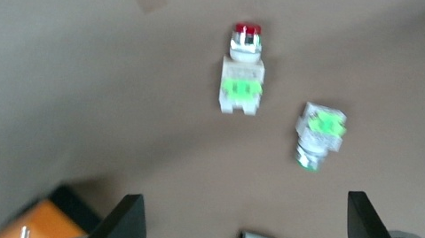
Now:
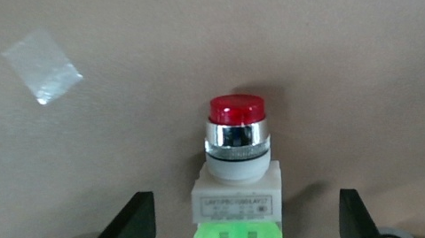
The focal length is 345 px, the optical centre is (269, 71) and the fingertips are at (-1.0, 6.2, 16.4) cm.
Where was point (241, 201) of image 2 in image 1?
[245, 71]
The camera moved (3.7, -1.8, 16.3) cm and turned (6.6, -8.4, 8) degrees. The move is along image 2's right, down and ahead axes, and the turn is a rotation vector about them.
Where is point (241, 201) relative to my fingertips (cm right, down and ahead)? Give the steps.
Match in image 1: (245, 71)
Lens distortion: small
Corrected for the turn = (245, 71) rotated by (-6.6, 8.4, -8) degrees = (299, 111)
Disparity in y = 111 - 201 = -90 px
Pixels from centre = 111 - 71 = 40 px
Depth = (focal length * move down - pixels from centre * move ahead) / disparity = (345 * (-1.8) - 40 * 16.3) / (-90) = (-621 - 652) / (-90) = -1273 / (-90) = 14.1 cm
Right of the camera = (x - centre x) * depth / focal length = (241 - 269) * 14.1 / 345 = -1.1 cm
Down from the camera = (y - centre y) * depth / focal length = (201 - 71) * 14.1 / 345 = 5.3 cm
Offset = (right, down, depth) - fingertips = (-1.1, 5.3, 14.1) - (-1.0, 6.2, 16.4) = (-0.1, -0.9, -2.3) cm
Would closing now pinch that exact spot? maybe
